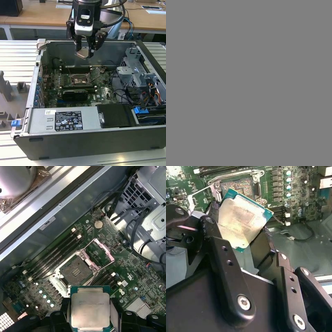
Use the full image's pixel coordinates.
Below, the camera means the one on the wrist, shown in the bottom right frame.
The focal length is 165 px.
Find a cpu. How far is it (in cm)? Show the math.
Location: (238, 220)
Edge pixels: (218, 209), (258, 233)
Apparent size = √((258 - 218)² + (233 - 209)²) = 47 px
Physical size ≈ 4.2 cm
Distance from the camera = focal length · physical size / apparent size = 165 · 4.2 / 47 = 14.7 cm
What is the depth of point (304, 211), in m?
0.33
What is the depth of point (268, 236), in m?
0.14
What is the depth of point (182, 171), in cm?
28.9
